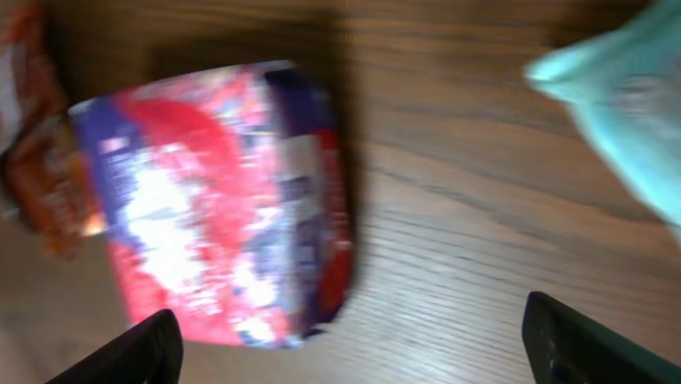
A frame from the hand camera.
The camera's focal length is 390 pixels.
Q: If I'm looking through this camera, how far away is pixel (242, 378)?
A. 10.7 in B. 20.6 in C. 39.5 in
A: A.
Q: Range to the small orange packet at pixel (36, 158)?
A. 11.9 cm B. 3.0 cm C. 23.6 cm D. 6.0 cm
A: C.
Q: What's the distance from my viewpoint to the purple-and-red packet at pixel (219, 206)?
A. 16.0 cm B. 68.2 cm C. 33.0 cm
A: A.
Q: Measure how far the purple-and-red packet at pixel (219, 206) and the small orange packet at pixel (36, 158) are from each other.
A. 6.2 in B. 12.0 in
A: A.
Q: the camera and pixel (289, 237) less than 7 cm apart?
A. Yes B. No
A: B.
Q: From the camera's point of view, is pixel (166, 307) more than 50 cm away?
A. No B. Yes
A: A.
